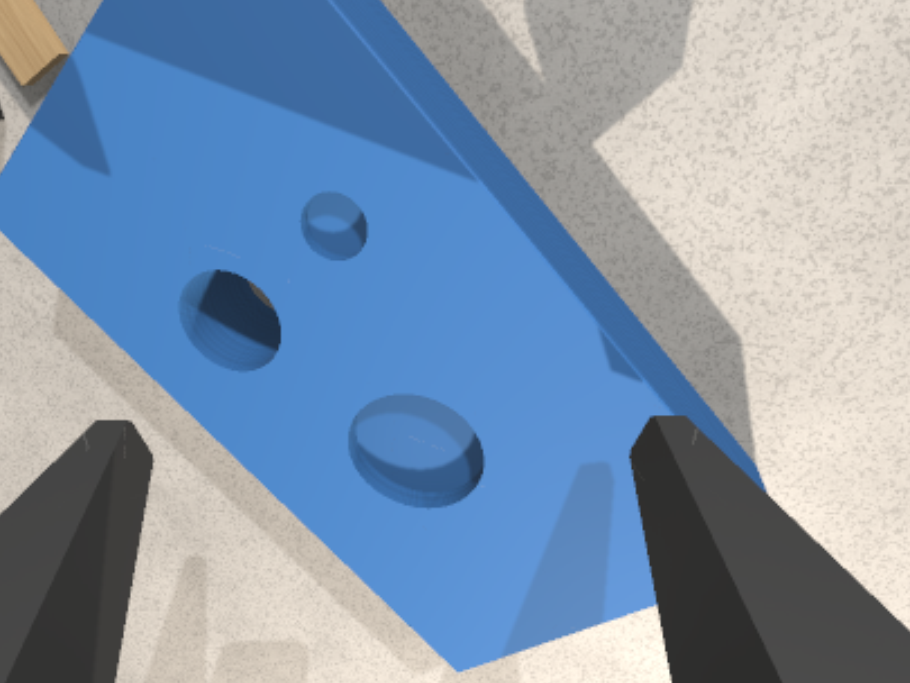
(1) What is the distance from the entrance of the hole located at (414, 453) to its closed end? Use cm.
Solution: 0.7
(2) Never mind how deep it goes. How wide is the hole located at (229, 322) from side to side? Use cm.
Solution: 2.8
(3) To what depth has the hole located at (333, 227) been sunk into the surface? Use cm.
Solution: 0.4
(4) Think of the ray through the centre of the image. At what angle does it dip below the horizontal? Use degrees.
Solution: 61
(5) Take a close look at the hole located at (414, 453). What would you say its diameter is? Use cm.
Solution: 3.6
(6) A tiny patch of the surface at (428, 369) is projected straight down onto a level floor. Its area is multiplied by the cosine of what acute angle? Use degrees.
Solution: 0
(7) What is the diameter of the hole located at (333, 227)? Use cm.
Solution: 1.6
